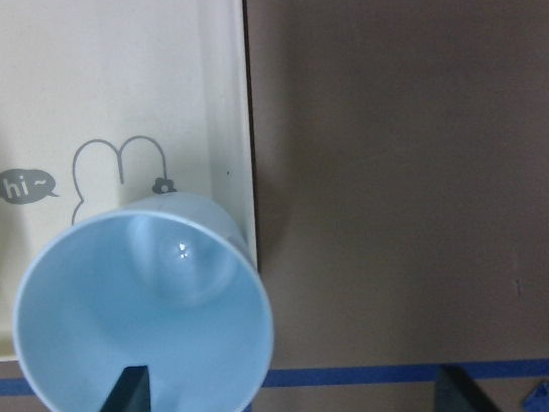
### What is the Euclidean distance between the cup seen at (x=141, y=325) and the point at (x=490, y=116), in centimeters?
I'd say 17.9 cm.

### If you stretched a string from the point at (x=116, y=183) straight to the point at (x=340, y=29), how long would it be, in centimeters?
That's roughly 12.0 cm.

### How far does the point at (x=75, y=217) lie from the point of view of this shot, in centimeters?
The camera is 21.3 cm from the point at (x=75, y=217).

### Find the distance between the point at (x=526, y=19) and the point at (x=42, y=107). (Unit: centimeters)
Straight line: 21.3 cm.

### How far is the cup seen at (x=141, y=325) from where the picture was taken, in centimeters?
It's roughly 19.4 cm from the lens.

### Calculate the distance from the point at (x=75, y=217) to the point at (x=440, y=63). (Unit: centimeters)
Around 17.8 cm.

